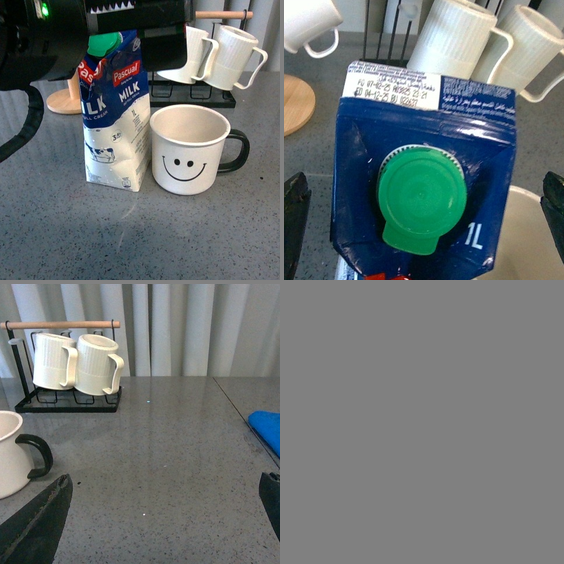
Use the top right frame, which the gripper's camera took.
Is the small white cup located at (299, 6) within 5 cm of the gripper's line of approach?
(A) No
(B) Yes
Answer:
A
Measured only along the gripper's pointing direction, how far away from the fingertips is the small white cup located at (299, 6)?
(A) 13.3 cm
(B) 8.5 cm
(C) 5.5 cm
(D) 20.7 cm
Answer:
D
Please find the distance between the milk located at (424, 190) and the gripper's fingertips.
Answer:
1.4 cm
